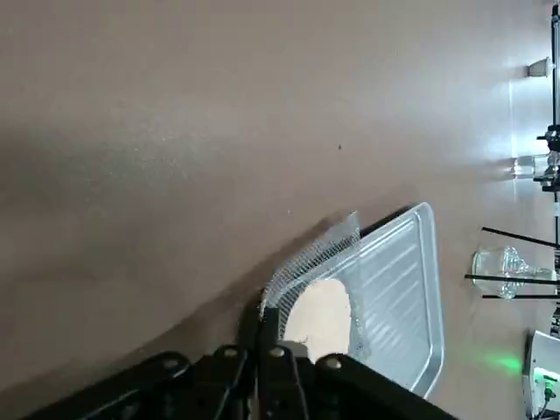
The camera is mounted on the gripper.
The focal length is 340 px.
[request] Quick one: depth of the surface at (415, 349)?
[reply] 35.5 cm.
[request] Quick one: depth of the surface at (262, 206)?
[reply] 19.8 cm.
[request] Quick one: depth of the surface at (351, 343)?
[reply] 24.8 cm.
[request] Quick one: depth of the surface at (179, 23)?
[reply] 15.8 cm.
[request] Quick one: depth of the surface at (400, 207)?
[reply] 33.2 cm.
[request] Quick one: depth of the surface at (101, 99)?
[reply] 13.4 cm.
